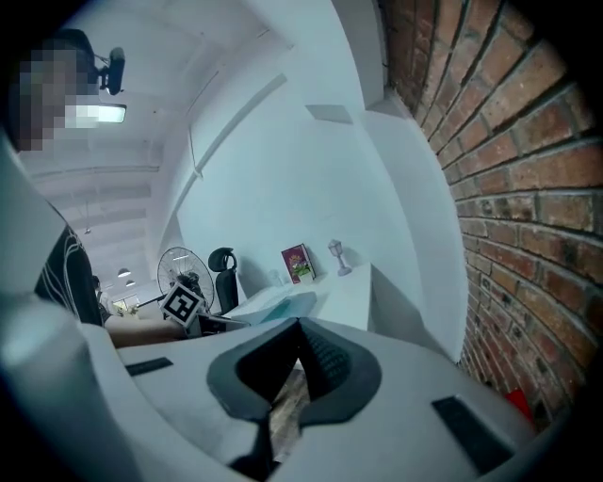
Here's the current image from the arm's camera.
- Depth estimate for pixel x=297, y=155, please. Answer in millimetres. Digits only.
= 743
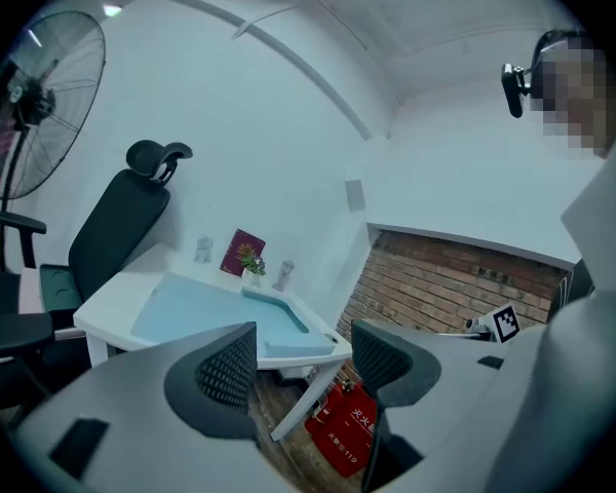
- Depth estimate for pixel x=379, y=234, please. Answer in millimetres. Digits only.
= 1101
